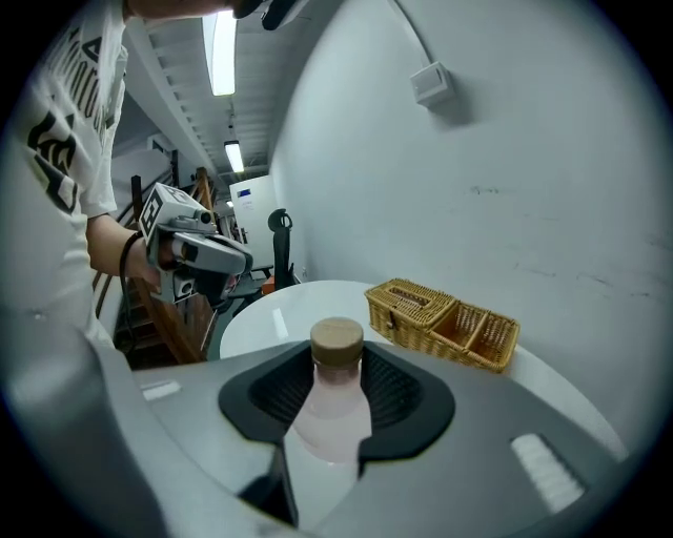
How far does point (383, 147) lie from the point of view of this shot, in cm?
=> Around 45.2 centimetres.
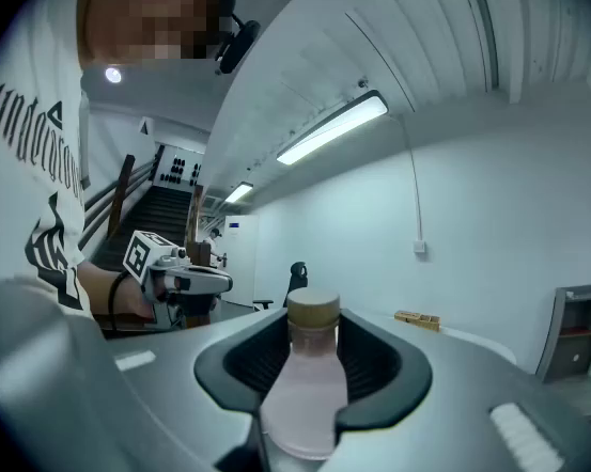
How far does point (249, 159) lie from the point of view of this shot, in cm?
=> Around 246.2 centimetres.
